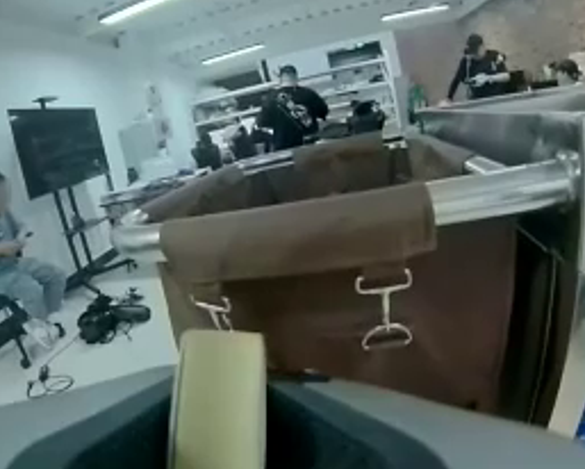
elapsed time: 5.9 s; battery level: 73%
[request] Determine whether the spot at (12, 124) is positioned farther from the camera than the spot at (139, 276). Reply YES or NO.
[reply] NO
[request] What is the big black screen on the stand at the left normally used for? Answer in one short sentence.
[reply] It is normally used to show videos, slides or other images to people in a room.
[request] Find the distance between the spot at pixel (322, 249) and the camera. Measure in m. Digits only.
[reply] 0.19
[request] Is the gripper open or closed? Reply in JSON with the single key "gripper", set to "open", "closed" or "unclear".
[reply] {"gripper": "unclear"}
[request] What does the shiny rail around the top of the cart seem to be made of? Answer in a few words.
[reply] Shiny metal
[request] In three-dimensional space, how far apart are the spot at (12, 124) and the spot at (76, 215)? Measure in m. Digits only.
[reply] 1.12
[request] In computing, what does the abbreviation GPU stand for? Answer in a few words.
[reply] Graphics processing unit
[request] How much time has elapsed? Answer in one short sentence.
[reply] The elapsed time is 5.9 s.
[request] What distance is there between the spot at (139, 276) and the spot at pixel (322, 249)? Measure in m. Digits only.
[reply] 3.36
